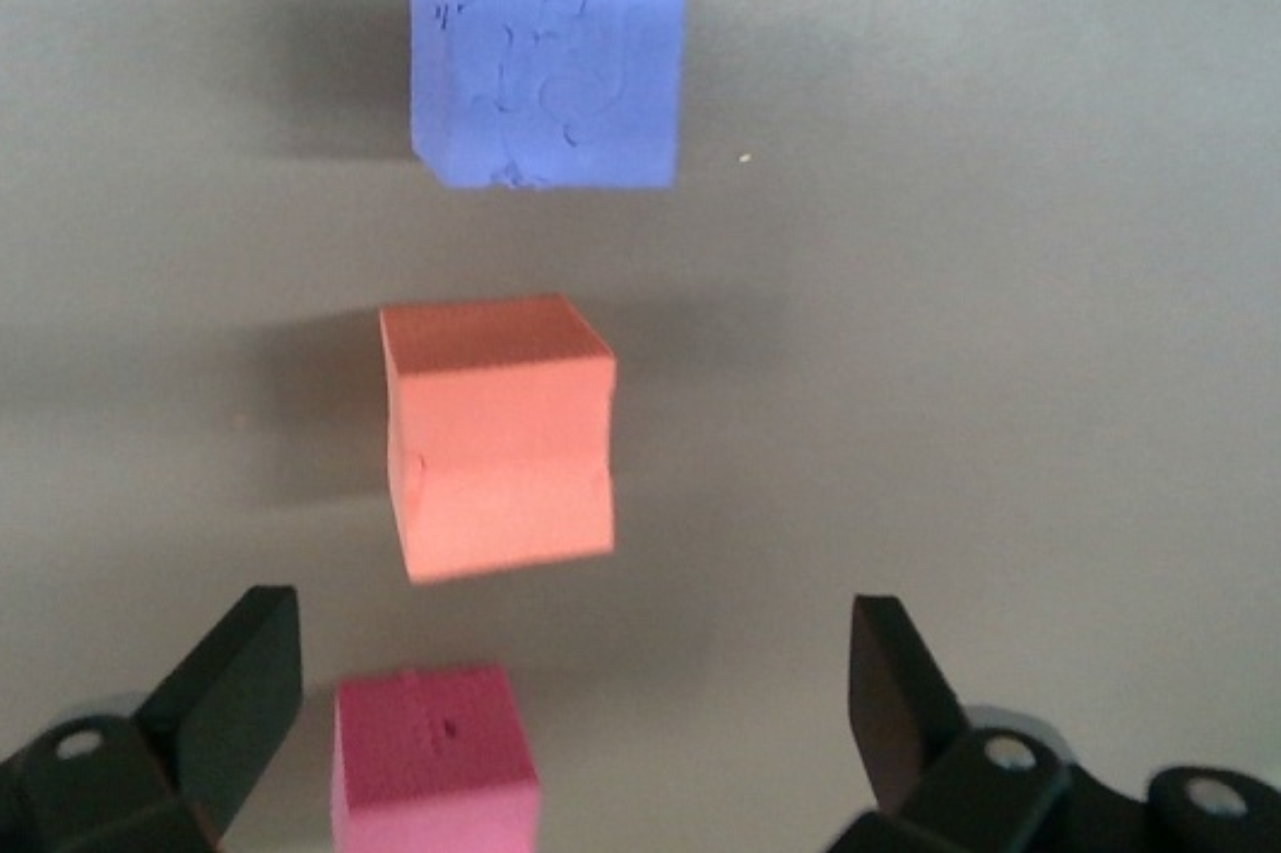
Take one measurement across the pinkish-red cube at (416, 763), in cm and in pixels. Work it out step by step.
Physical size ≈ 6.4 cm
Edge pixels: (333, 763), (533, 763)
Apparent size = 533 - 333 = 200 px
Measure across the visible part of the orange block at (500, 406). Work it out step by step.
Physical size ≈ 8.4 cm
Edge pixels: (493, 299), (511, 568)
Apparent size = √((511 - 493)² + (568 - 299)²) = 270 px
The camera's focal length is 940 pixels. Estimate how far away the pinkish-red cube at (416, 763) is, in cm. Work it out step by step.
Distance from the camera = focal length × physical size / apparent size = 940 × 6.4 / 200 = 30.1 cm
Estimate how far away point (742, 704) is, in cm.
39.5
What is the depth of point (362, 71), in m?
0.268
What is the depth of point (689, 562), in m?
0.363
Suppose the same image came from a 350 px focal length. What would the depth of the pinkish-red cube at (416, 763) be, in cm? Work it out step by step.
Distance from the camera = focal length × physical size / apparent size = 350 × 6.4 / 200 = 11.2 cm
